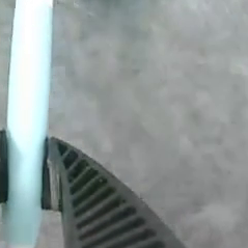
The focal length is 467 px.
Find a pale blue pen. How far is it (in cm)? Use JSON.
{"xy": [33, 12], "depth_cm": 13.5}
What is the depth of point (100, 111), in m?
0.297
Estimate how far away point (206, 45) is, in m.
0.316
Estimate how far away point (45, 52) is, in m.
0.135
